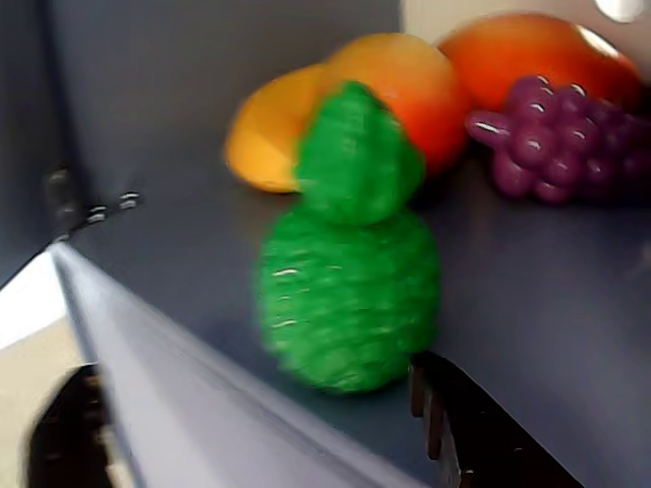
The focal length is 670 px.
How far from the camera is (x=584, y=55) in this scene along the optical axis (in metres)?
0.28

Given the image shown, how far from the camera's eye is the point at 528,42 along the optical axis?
28.5 centimetres

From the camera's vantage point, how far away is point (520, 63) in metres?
0.28

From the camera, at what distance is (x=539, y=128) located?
0.836ft

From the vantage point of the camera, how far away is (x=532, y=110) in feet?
0.84

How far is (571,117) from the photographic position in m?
0.25

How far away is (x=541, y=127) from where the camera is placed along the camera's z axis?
0.837 feet

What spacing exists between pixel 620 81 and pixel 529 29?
0.154 ft

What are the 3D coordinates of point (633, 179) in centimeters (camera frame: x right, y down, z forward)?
(11.1, -2.4, 25.3)

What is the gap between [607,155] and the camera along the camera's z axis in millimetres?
251

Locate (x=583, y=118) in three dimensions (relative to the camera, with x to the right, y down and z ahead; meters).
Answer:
(0.090, -0.047, 0.250)
